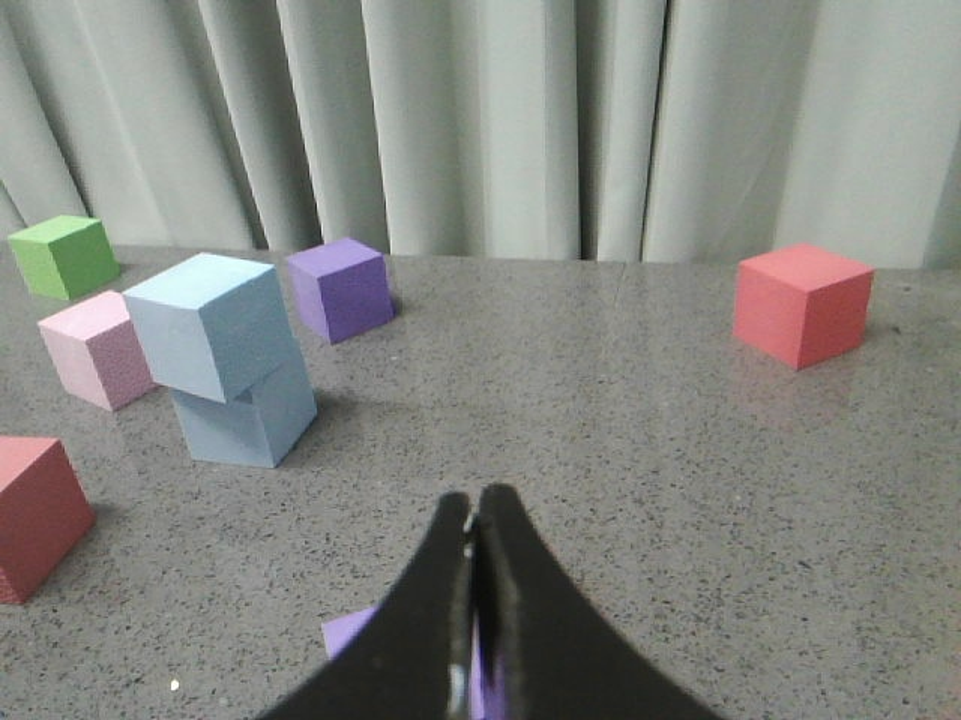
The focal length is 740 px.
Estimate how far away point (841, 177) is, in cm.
62.9
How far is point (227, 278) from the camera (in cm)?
42.3
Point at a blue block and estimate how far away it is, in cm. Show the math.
Location: (212, 326)
Edge pixels: (145, 352), (283, 301)
Span in the image = sqrt((283 - 145)^2 + (352 - 301)^2) = 147 px
Actual span: about 8.3 cm
Distance from the camera = focal length * actual span / span in the image = 740 * 8.3 / 147 = 41.8 cm
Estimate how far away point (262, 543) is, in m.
0.41
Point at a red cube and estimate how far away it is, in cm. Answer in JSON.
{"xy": [802, 293], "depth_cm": 48.2}
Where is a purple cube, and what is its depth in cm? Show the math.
Location: (341, 293)
Edge pixels: (295, 303), (386, 276)
Span in the image = sqrt((386 - 295)^2 + (303 - 276)^2) = 95 px
Actual span: about 8.0 cm
Distance from the camera = focal length * actual span / span in the image = 740 * 8.0 / 95 = 62.3 cm
